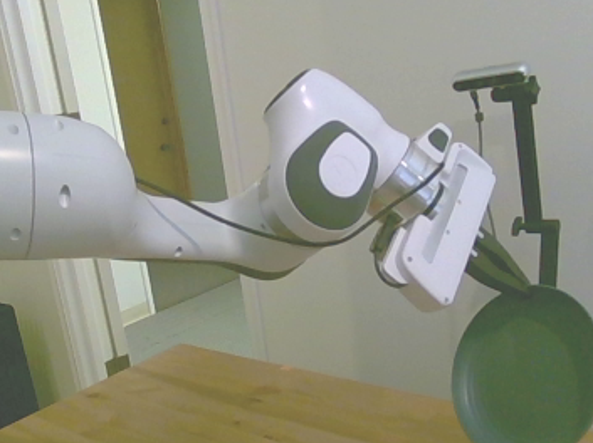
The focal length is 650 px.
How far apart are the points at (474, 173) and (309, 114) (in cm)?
22.0
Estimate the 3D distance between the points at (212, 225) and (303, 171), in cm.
12.4
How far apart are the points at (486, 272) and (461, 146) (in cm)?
14.0
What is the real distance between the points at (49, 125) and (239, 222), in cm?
22.8
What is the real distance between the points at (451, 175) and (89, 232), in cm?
40.1
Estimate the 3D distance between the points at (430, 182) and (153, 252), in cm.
27.9
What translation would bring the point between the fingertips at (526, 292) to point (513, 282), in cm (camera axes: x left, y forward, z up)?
2.3, -2.2, 1.2
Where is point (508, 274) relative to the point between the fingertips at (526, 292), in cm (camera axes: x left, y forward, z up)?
2.8, -2.2, 2.1
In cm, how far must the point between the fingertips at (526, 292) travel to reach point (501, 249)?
6.0
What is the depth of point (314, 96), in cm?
61.4
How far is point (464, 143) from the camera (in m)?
0.715
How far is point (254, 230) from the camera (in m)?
0.627
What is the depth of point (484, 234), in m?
0.706
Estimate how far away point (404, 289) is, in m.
0.651
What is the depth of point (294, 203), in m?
0.568
